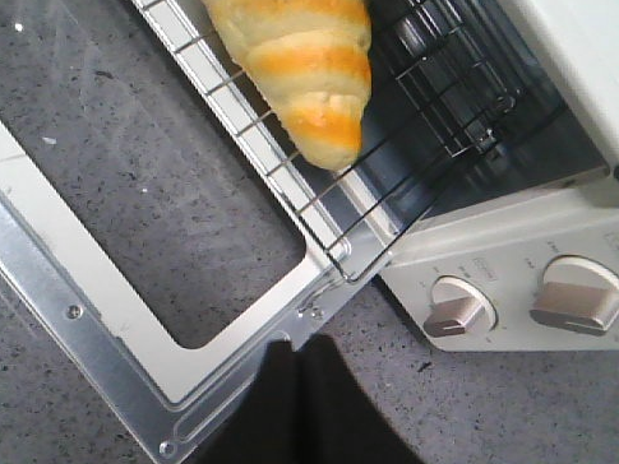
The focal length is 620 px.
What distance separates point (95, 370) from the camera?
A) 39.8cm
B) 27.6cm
B

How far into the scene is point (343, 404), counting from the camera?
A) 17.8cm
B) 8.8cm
B

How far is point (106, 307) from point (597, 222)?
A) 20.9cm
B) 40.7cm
A

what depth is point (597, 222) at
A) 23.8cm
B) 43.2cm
A

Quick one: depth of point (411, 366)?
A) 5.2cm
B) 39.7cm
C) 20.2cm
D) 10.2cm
B

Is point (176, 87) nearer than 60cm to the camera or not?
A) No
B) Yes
B

